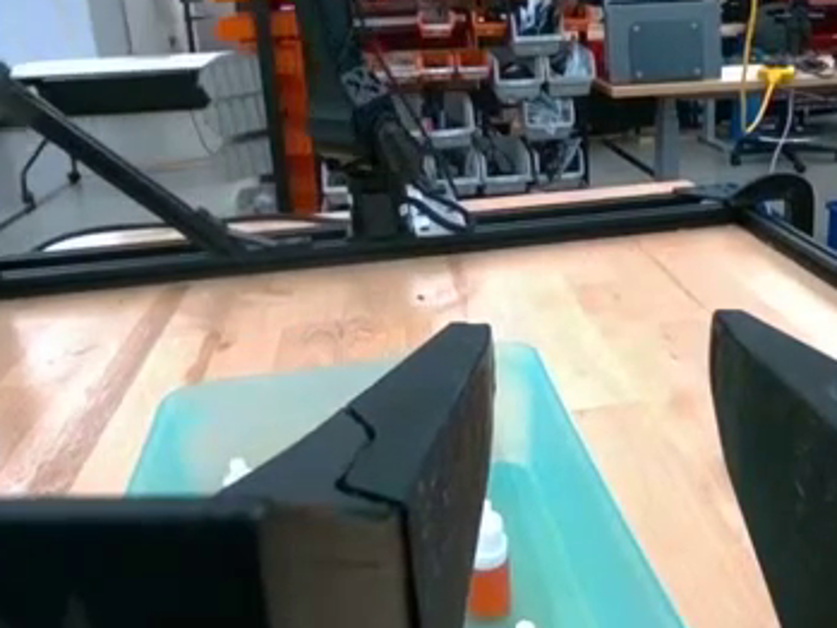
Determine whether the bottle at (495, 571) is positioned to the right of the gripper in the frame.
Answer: nope
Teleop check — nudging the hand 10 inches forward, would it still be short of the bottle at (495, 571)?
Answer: nope
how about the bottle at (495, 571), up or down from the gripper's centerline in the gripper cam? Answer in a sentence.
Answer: Nudge it down.
